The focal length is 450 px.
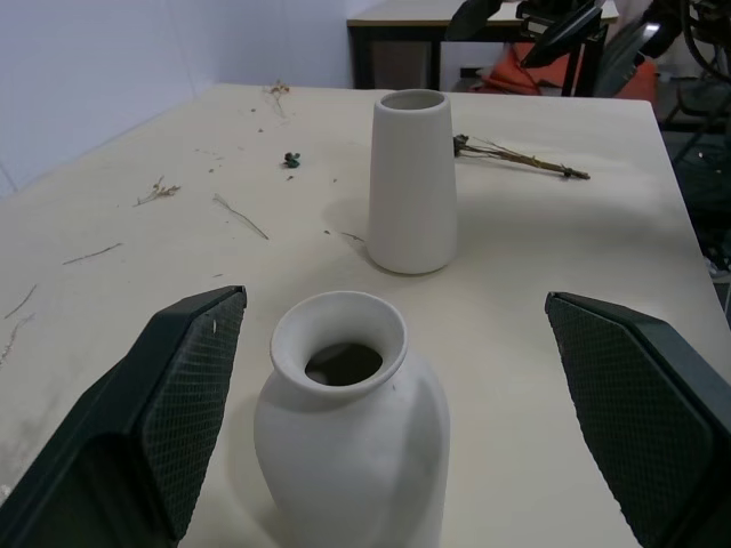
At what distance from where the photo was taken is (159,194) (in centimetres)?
54.6

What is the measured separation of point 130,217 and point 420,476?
0.47 m

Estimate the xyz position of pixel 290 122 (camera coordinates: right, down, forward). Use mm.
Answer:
(-121, -249, 727)

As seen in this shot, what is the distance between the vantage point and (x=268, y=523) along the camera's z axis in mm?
227

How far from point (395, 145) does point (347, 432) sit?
0.768ft

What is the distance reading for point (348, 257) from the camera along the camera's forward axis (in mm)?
416

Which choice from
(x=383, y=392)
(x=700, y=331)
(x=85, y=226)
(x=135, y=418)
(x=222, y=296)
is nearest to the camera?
(x=135, y=418)

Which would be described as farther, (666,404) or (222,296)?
(222,296)

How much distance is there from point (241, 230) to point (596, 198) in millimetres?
381

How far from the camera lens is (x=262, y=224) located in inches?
18.72

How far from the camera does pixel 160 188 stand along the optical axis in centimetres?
55.7

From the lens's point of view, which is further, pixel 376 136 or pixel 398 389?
pixel 376 136

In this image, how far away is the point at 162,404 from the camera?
6.3 cm

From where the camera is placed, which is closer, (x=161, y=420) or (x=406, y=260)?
(x=161, y=420)

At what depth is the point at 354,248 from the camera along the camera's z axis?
1.398 ft

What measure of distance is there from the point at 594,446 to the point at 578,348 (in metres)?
0.02

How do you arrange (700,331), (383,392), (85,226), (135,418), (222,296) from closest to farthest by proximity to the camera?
(135,418) → (222,296) → (383,392) → (700,331) → (85,226)

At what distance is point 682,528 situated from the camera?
62 millimetres

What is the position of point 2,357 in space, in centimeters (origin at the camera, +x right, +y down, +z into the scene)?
(-28.2, 6.4, 34.6)

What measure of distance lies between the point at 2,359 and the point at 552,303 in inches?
16.14

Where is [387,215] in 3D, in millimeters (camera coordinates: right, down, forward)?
(18, -49, 362)

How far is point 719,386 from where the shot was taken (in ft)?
0.21

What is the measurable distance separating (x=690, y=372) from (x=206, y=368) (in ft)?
0.25
